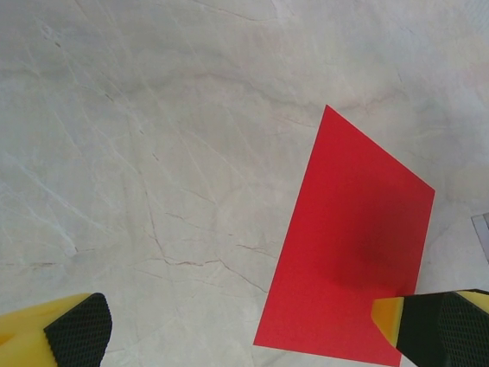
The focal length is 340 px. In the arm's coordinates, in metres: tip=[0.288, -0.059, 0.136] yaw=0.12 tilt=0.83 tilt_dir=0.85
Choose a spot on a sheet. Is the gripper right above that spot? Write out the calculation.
Sheet: at (353, 249)
Spot straight below the gripper: (135, 256)
Offset right in the picture ≈ 0.183 m
Offset up in the picture ≈ -0.013 m (as if seen from straight overhead; perspective puts the point's pixel above the landing spot)
Picture right, in the arm's axes = (cos(yaw), sin(yaw)) = (cos(0.12), sin(0.12)) = (0.993, 0.120)
Picture up, in the arm's axes = (-sin(yaw), cos(yaw)) = (-0.120, 0.993)
Move = offset right * picture right + offset up * picture up = 0.183 * (0.993, 0.120) + (-0.013) * (-0.120, 0.993) = (0.183, 0.009) m
Target = tip + move = (0.288, -0.059) + (0.183, 0.009) = (0.471, -0.050) m
Length of the move = sqrt(0.183^2 + 0.009^2) = 0.183 m
Lined up (within 0.02 m)? 0.183 >= 0.02, so no
